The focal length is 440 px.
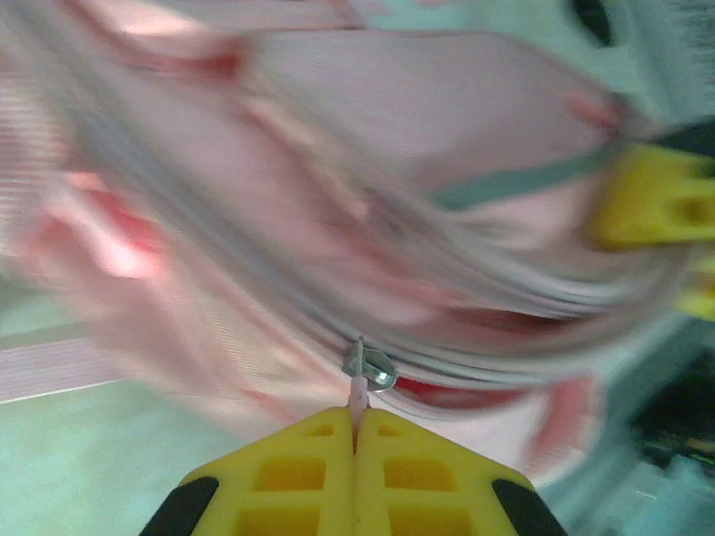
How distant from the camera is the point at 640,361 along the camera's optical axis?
1.576 ft

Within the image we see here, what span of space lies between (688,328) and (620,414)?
0.607ft

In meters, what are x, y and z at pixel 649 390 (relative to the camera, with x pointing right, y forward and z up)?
(0.327, 0.475, -0.130)

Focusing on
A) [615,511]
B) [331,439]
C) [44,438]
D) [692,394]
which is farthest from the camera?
[692,394]

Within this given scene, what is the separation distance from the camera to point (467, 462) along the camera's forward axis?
6.9cm

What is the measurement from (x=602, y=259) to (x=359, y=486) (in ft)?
0.38

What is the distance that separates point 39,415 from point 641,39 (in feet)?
2.90

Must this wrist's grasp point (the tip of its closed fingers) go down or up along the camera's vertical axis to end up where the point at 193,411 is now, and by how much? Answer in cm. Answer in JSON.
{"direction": "down", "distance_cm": 4.7}

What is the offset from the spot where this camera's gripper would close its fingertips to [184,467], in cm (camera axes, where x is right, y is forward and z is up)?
(-9.4, 15.2, -7.6)

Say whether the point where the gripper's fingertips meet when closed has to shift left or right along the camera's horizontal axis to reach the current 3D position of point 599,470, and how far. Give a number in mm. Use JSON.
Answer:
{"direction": "right", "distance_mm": 236}

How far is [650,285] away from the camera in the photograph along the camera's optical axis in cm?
13.0

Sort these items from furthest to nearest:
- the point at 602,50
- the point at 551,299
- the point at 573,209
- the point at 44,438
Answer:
the point at 602,50
the point at 44,438
the point at 573,209
the point at 551,299

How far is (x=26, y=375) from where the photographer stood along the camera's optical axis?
0.727 ft

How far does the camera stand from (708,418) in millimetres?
457

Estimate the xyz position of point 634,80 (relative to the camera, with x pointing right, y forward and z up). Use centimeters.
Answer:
(40.3, 61.6, 27.1)

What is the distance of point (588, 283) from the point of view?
12.5 centimetres

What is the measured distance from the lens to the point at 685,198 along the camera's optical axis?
133 mm

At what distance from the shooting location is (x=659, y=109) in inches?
25.07

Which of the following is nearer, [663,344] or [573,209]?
[573,209]

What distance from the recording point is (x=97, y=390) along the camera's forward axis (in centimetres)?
23.5

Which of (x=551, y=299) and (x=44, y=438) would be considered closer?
(x=551, y=299)

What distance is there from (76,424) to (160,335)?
6.4 cm

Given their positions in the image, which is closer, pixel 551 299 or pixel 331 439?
pixel 331 439

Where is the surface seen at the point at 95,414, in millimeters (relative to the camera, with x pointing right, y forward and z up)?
(-136, 232, -76)

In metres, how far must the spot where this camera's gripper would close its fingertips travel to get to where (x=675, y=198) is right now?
0.12

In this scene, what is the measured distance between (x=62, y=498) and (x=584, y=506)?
0.41 metres
